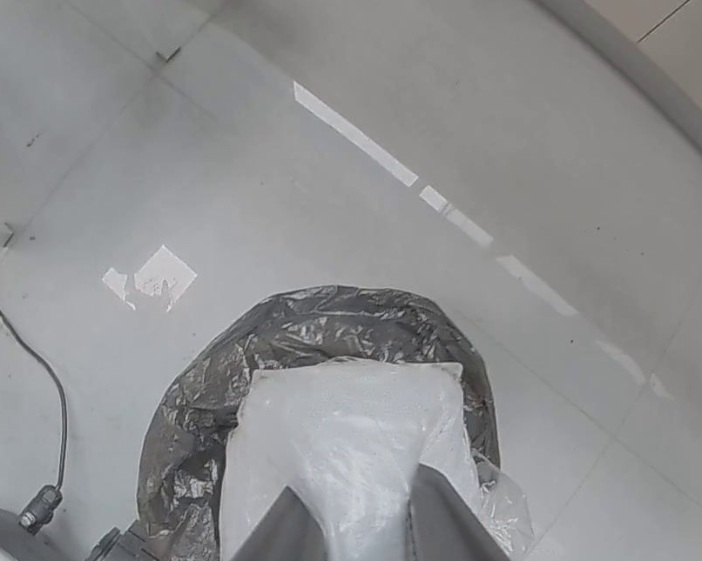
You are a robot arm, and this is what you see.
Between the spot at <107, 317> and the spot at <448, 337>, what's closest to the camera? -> the spot at <448, 337>
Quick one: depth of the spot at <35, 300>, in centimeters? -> roughly 51.1 cm
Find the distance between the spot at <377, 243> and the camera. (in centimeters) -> roughly 55.0 cm
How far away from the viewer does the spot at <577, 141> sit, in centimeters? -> roughly 57.5 cm
